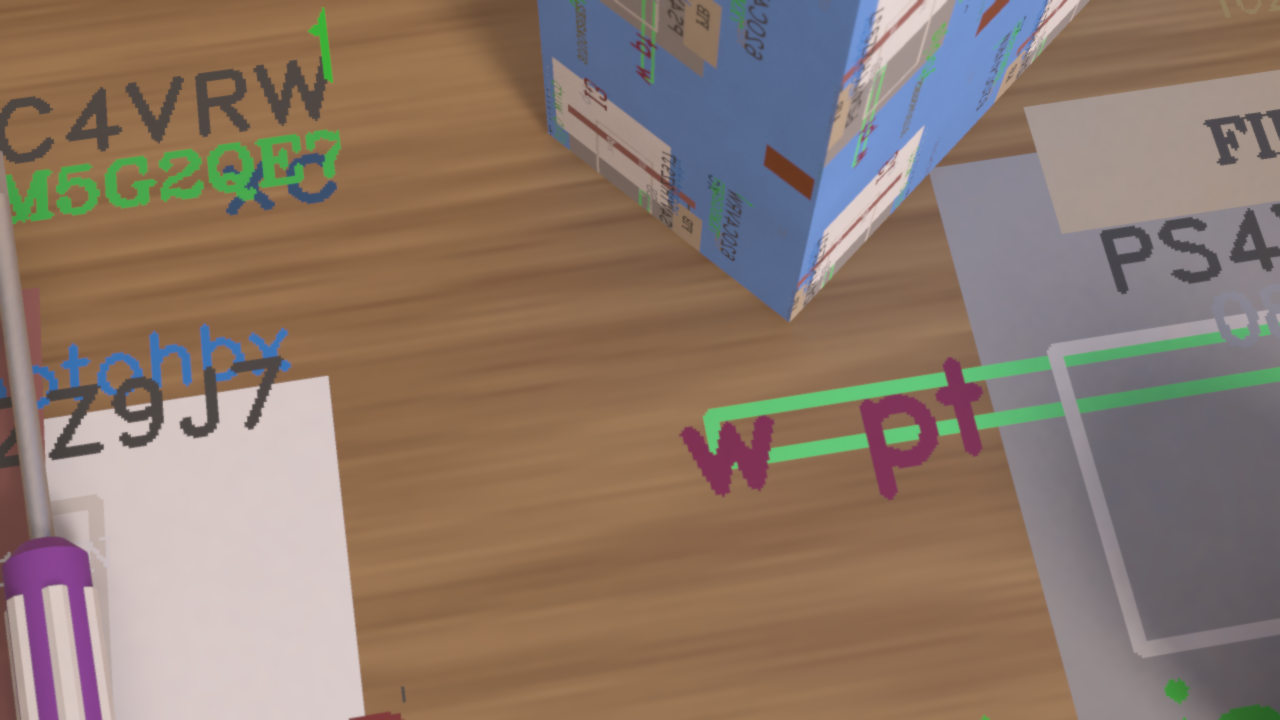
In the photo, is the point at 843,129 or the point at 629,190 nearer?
the point at 843,129

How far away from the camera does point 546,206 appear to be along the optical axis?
31.7cm

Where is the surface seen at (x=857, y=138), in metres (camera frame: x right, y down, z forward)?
(0.034, -0.034, 0.260)

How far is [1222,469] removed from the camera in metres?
0.298

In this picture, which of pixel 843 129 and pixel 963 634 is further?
pixel 963 634

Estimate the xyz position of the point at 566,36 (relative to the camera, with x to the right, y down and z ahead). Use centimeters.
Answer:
(-1.3, -5.5, 28.5)

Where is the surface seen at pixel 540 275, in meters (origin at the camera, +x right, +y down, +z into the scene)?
(-0.019, -0.016, 0.312)

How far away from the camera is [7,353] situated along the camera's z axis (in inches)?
11.61

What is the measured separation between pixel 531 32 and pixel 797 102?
10.1 cm

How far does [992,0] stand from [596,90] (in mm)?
69

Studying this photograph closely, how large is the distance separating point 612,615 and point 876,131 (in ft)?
0.304

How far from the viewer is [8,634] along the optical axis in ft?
0.906

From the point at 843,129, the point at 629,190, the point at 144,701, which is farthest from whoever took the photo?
the point at 629,190

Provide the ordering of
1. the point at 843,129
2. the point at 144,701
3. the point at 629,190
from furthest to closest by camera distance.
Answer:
1. the point at 629,190
2. the point at 144,701
3. the point at 843,129

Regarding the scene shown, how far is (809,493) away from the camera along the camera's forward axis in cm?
29.6

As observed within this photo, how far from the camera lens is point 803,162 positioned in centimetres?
25.8

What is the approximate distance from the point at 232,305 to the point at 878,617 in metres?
0.130

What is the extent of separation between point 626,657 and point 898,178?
0.098 metres

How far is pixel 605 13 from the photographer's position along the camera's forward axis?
26.9 cm

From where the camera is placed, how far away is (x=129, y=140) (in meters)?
0.322

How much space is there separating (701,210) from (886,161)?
1.36 inches

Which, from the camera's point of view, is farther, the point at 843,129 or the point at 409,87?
the point at 409,87

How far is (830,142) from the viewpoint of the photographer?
0.249m
